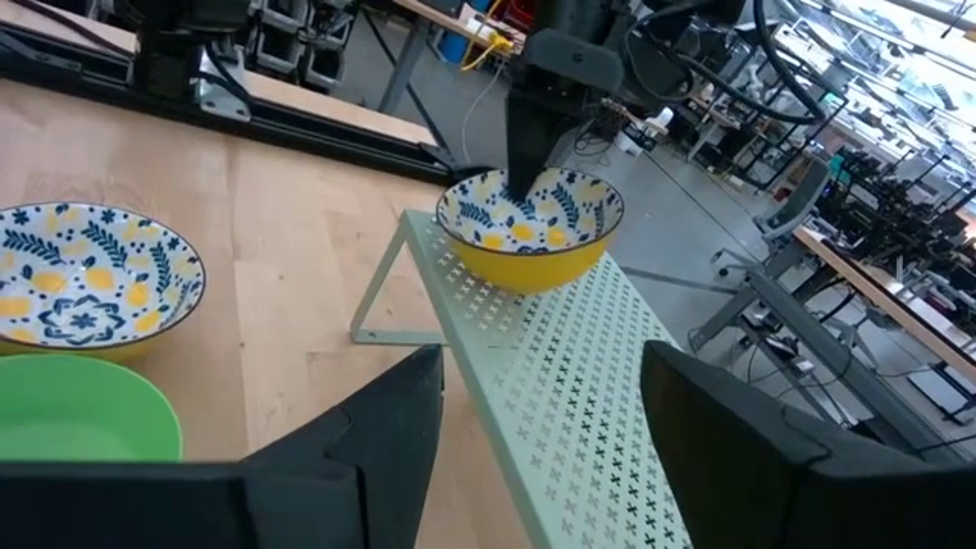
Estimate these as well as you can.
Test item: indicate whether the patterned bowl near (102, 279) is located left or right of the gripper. From what I can see, left.
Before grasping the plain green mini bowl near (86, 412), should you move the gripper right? No.
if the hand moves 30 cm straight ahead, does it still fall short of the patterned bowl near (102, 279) No.
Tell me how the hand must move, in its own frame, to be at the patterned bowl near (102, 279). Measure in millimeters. Go 272 mm left, 61 mm down and 211 mm forward.
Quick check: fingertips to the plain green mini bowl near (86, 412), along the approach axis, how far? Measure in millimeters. Close to 127 mm.
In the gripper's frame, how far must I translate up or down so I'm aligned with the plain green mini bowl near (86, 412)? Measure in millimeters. Move 106 mm down.
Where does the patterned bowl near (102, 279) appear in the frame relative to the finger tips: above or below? The patterned bowl near (102, 279) appears above the finger tips in the frame.
